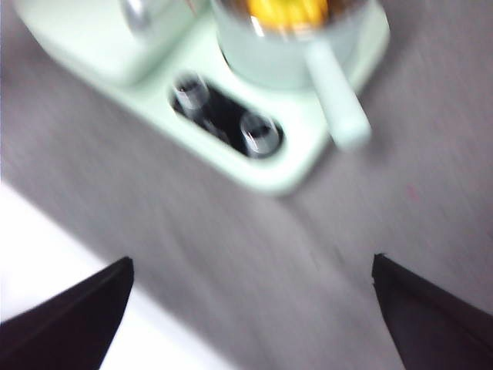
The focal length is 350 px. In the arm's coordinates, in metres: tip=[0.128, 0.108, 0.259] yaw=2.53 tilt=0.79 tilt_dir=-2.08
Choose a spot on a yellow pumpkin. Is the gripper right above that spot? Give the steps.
Yellow pumpkin: pixel (285, 15)
Going straight down, the gripper lands at: (275, 311)
Offset right in the picture: about 0.016 m
Offset up in the picture: about 0.266 m
Picture right, in the arm's axes = (cos(yaw), sin(yaw)) = (cos(2.53), sin(2.53)) = (-0.819, 0.574)
Picture up, in the arm's axes = (-sin(yaw), cos(yaw)) = (-0.574, -0.819)
Move = offset right * picture right + offset up * picture up = 0.016 * (-0.819, 0.574) + 0.266 * (-0.574, -0.819) = (-0.166, -0.209) m
Target = tip + move = (0.128, 0.108) + (-0.166, -0.209) = (-0.038, -0.101) m
Distance to move = sqrt((-0.166)^2 + (-0.209)^2) = 0.267 m
Lined up (within 0.02 m)? 0.267 >= 0.02, so no
